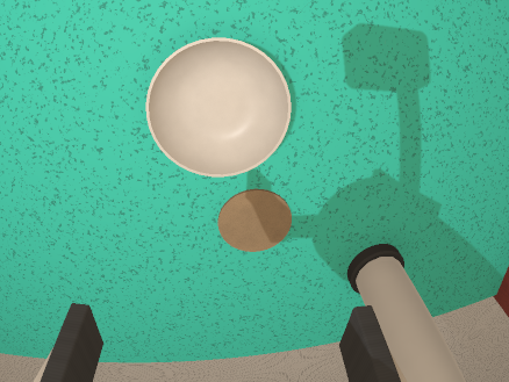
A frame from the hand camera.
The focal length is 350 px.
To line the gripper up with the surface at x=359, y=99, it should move 15.9 cm right and 1.1 cm up.
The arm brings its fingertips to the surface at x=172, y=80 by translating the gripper 5.3 cm left, 3.2 cm up and 27.8 cm forward.
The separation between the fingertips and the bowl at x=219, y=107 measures 28.9 cm.
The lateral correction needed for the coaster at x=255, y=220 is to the right.
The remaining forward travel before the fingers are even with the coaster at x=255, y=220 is 28.7 cm.
